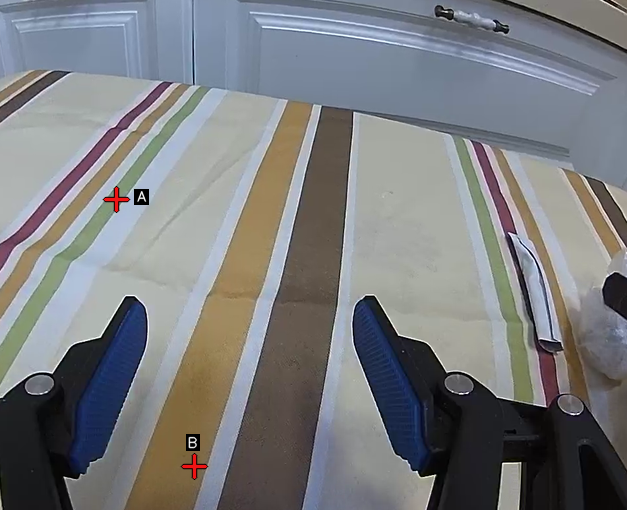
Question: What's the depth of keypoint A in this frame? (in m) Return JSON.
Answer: {"value_m": 0.230}

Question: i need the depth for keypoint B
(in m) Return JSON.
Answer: {"value_m": 0.136}

